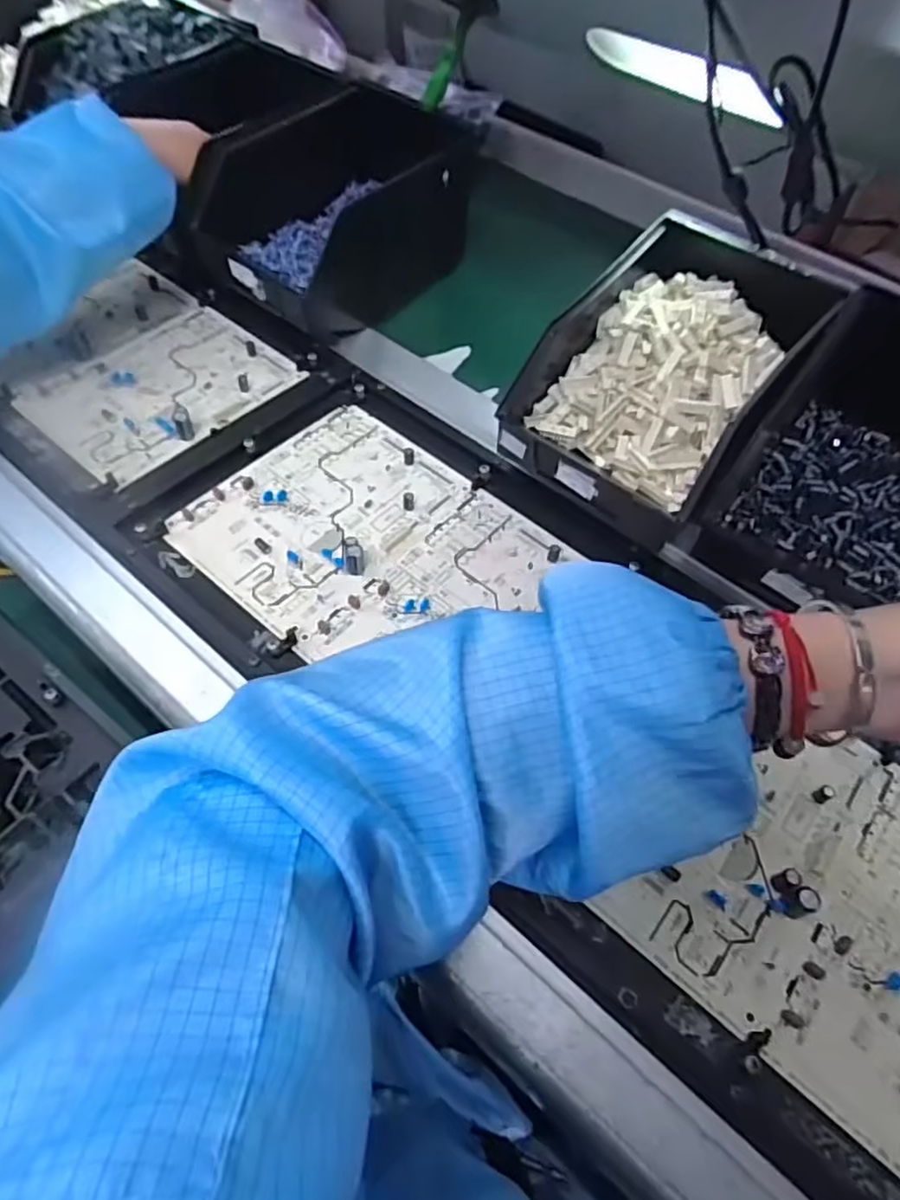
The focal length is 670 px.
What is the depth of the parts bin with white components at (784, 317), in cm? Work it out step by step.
Opposite edges: (746, 242), (579, 496)
Real size ≈ 22.8 cm
Apparent size = √((746 − 579)² + (496 − 242)²) = 304 px
Depth = focal length × real size / apparent size = 670 × 22.8 / 304 = 50.2 cm
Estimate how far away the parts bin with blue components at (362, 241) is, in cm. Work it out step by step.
Opposite edges: (186, 207), (470, 207)
Real size ≈ 26.0 cm
Apparent size = 470 − 186 = 284 px
Depth = focal length × real size / apparent size = 670 × 26.0 / 284 = 61.3 cm
